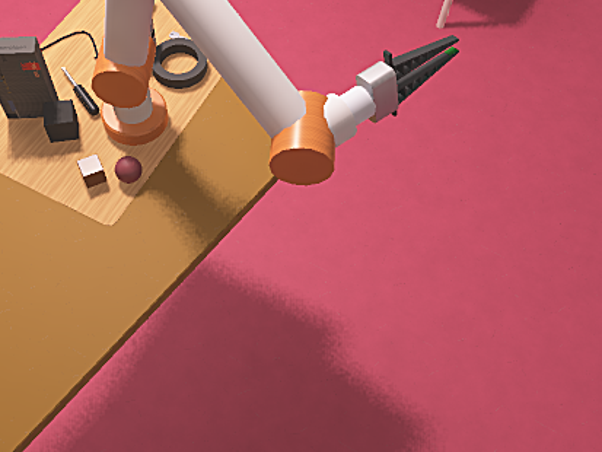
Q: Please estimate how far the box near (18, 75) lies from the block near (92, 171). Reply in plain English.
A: That's roughly 0.212 m.
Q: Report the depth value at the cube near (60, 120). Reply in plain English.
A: Approximately 1.200 m.
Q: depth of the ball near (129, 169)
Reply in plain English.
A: I'd estimate 1.169 m.
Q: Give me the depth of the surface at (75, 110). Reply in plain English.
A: I'd estimate 1.244 m.
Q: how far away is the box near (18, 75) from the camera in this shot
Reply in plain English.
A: It's about 1.161 m away.
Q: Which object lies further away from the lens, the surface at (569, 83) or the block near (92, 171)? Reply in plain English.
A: That's the surface at (569, 83).
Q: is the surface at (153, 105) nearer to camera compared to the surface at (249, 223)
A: yes
